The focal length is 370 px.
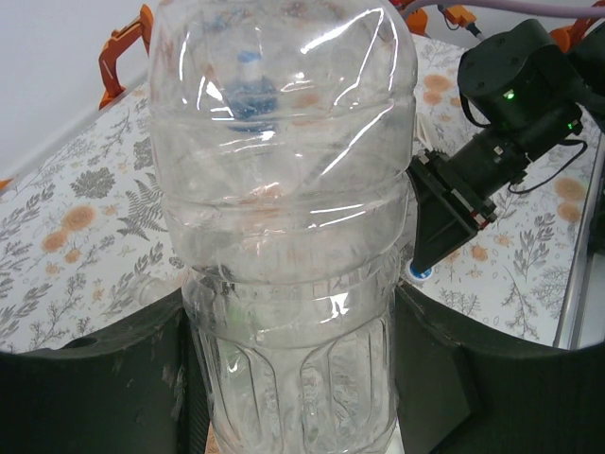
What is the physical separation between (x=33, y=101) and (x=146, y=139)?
17.0 centimetres

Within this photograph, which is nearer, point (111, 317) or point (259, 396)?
point (259, 396)

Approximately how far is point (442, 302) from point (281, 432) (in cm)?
35.1

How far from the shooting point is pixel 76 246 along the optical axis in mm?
470

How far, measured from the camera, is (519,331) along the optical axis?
395mm

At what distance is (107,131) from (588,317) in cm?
69.3

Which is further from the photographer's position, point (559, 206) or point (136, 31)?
point (136, 31)

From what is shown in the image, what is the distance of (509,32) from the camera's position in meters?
0.29

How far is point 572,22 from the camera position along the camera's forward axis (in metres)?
0.62

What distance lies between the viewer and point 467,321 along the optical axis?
0.294 feet

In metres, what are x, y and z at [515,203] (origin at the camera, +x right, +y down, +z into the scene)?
(0.285, -0.031, 0.483)

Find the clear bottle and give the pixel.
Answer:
(284, 236)

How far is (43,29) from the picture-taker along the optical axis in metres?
0.52

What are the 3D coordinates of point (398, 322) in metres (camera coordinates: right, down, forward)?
(0.031, 0.029, 0.115)

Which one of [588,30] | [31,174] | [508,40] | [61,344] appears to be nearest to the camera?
[508,40]

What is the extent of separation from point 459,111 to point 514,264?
0.882 feet

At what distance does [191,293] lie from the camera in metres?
0.11

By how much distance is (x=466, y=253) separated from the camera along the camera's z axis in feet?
1.47
